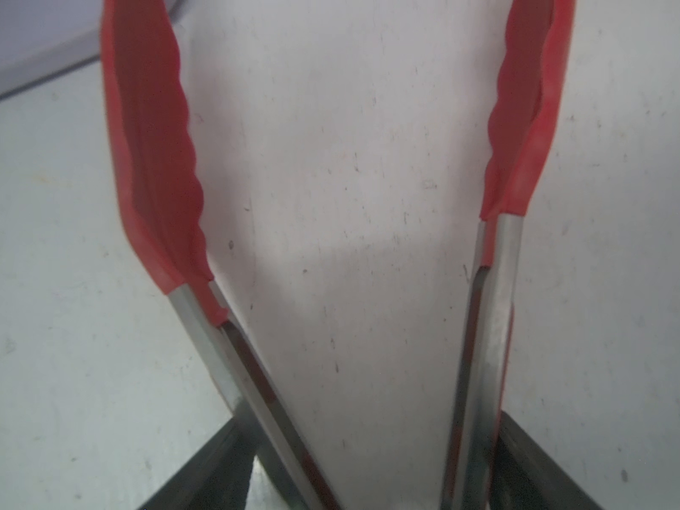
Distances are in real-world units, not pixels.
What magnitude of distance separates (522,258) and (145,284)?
0.131 metres

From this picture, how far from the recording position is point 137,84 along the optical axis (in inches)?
3.35

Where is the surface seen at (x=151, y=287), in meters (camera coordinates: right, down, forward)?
(-0.067, 0.011, 0.103)

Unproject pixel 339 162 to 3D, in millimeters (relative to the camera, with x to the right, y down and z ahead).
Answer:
(0, -30, 100)

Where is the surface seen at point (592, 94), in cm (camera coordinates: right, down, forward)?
(8.5, -5.0, 9.5)

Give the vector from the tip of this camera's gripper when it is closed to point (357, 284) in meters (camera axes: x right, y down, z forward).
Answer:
(-0.001, -0.044, 0.003)

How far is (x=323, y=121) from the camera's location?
0.101 meters

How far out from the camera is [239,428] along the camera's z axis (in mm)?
81

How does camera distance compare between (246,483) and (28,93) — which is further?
(28,93)

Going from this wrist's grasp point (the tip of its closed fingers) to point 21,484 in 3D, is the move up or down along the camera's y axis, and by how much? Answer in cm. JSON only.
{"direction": "down", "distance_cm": 2.4}

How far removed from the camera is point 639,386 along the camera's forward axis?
0.283 ft

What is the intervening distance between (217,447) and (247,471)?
0.062 feet

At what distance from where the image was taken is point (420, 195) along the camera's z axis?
3.82 inches

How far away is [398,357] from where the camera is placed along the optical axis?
0.304 ft

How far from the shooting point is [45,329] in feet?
0.350

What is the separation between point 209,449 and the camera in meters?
0.073

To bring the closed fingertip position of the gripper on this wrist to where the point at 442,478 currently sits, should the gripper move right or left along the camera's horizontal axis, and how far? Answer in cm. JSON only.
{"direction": "right", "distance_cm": 2.6}

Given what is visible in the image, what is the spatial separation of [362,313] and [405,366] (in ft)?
0.069

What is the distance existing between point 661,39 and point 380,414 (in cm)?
14.8

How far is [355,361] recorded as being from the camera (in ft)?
0.308

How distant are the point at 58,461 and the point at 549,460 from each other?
0.520 ft

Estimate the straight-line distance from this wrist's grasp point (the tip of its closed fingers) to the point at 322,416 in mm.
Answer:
13

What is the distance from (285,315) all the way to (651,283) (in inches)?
4.67
